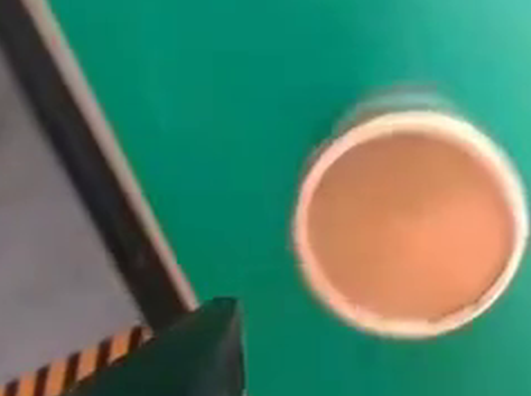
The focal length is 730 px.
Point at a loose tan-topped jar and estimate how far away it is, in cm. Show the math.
Position in the image: (411, 220)
Edge pixels: (332, 313), (485, 134)
Span in pixels = √((485 - 332)² + (313 - 134)²) = 235 px
True span ≈ 6.0 cm
Distance = focal length · true span / span in pixels = 730 · 6.0 / 235 = 18.6 cm
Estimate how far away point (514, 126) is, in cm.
29.1
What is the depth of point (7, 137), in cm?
104.5
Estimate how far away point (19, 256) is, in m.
1.112
